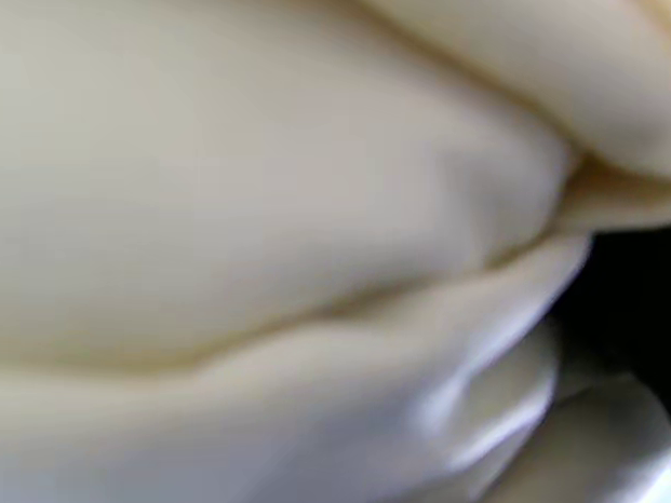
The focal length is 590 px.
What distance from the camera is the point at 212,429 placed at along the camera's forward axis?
2.49 inches

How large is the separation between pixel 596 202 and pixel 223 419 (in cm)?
5.3

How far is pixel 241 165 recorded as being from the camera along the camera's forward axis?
0.066 meters

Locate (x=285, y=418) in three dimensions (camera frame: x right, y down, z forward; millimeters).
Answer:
(-5, 18, 64)

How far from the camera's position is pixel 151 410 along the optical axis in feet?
0.209

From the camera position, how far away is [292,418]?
0.064 metres

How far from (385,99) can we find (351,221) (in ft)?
0.048

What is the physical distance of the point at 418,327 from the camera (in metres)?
0.068

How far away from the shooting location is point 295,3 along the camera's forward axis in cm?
6.9

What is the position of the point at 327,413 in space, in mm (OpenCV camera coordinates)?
(-1, 18, 64)

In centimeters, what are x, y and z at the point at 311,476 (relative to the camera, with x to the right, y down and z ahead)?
(-0.3, 2.5, 6.5)

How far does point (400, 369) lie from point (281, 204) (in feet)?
0.073

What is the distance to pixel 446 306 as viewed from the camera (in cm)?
6.9

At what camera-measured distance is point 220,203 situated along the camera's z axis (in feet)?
0.214

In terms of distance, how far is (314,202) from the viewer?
6.7 cm

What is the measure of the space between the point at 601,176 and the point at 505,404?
0.033 m

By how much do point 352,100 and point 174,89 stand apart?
0.018 metres

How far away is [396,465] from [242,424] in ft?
0.059
